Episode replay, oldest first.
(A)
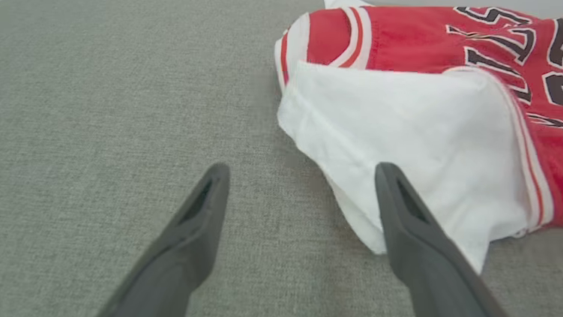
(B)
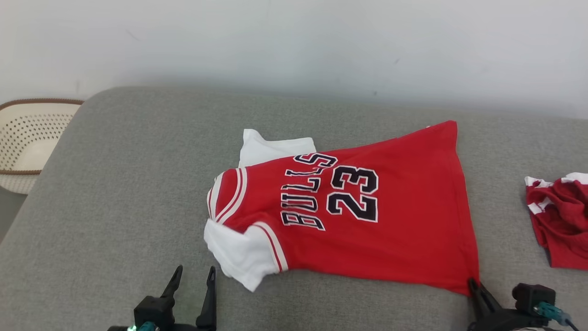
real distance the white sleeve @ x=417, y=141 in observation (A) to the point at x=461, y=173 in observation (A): 2.4 cm
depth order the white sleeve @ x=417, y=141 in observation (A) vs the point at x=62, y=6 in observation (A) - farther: the point at x=62, y=6 in observation (A)
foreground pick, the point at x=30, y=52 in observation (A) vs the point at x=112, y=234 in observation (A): the point at x=112, y=234 in observation (A)
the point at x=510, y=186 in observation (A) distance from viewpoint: 14.7 cm
